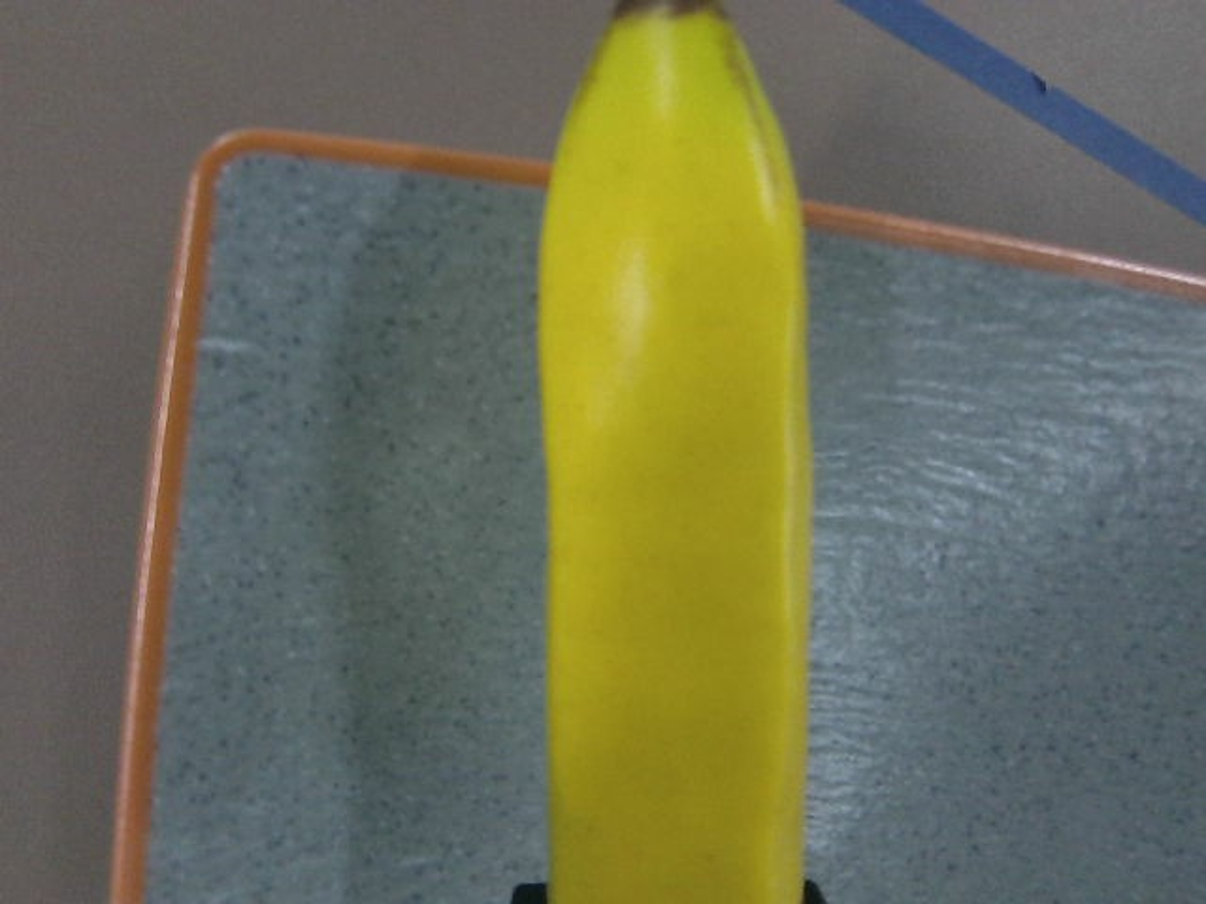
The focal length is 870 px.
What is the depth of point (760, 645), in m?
0.117
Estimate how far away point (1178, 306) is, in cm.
15.3
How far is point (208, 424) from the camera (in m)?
0.123
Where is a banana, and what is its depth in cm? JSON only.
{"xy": [671, 243], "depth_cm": 10.5}
